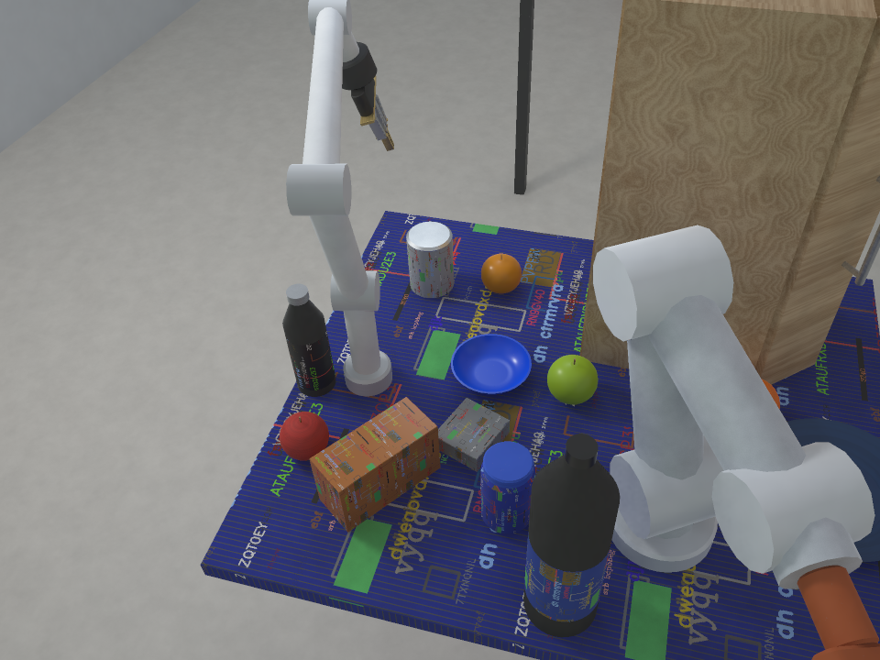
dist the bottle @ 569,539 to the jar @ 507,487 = 182 millimetres
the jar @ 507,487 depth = 982 millimetres
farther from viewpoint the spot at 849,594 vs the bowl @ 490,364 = The bowl @ 490,364
